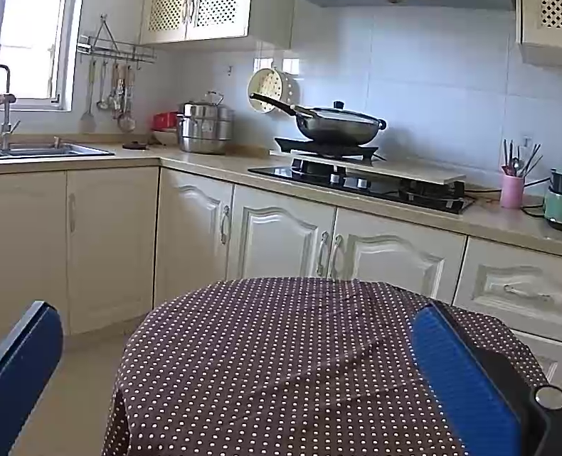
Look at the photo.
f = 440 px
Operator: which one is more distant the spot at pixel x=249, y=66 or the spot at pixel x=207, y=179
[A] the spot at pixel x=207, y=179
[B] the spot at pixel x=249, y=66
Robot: [B]
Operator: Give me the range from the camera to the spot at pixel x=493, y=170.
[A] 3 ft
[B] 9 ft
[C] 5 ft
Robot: [C]
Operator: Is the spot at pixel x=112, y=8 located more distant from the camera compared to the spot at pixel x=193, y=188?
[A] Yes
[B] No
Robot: [A]
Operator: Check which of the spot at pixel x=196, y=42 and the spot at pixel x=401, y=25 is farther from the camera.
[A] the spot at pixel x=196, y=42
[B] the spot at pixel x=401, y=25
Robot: [A]
